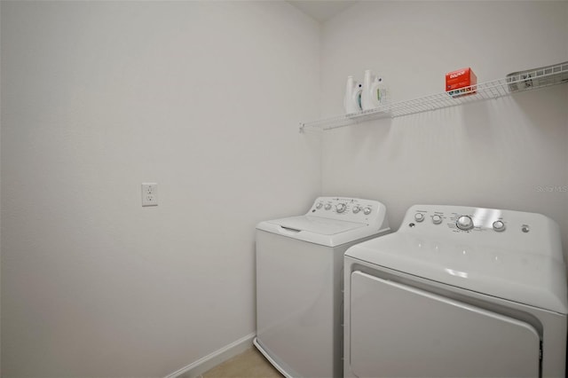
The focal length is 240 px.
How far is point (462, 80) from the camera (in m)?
1.220
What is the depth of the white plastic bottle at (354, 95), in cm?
171.9
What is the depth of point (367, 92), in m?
1.632
